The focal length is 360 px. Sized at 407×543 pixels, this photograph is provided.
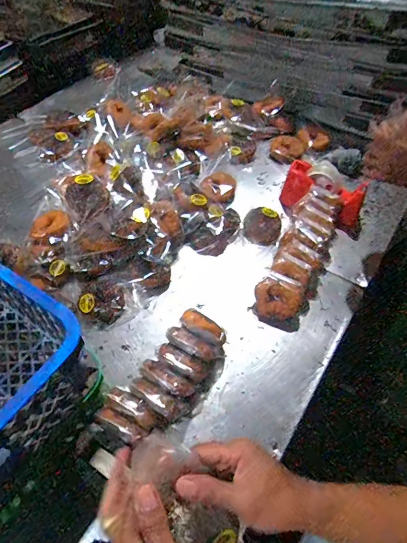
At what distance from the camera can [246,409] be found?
66.1cm

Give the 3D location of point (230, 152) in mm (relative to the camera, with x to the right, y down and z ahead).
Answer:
(74, -330, 1011)

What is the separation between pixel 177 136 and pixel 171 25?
1.621 feet

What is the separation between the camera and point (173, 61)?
1247 millimetres

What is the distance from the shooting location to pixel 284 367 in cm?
70.6

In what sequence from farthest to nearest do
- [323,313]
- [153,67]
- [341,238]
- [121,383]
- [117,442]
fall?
1. [153,67]
2. [341,238]
3. [323,313]
4. [121,383]
5. [117,442]

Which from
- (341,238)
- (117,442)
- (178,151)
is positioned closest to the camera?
(117,442)

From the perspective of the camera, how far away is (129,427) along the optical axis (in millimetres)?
552

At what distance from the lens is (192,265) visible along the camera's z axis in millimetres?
815

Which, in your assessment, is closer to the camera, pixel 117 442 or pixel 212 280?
pixel 117 442

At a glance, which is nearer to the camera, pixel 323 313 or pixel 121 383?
pixel 121 383

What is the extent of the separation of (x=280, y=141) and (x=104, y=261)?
61.7cm

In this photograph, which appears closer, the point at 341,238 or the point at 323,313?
the point at 323,313

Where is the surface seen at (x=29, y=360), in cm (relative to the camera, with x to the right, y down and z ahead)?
(-26.9, 13.8, 56.4)

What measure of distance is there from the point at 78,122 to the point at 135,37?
42.8cm

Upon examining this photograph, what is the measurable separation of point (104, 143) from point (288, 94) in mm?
555

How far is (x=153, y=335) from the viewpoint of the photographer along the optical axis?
0.747 metres

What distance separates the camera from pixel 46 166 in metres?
0.977

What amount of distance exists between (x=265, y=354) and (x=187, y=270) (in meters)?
0.246

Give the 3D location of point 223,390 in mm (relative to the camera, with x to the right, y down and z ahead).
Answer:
(38, 222, 674)

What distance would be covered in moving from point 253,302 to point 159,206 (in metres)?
0.292

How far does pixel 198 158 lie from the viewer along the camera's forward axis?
994mm

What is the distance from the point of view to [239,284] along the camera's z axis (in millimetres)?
792
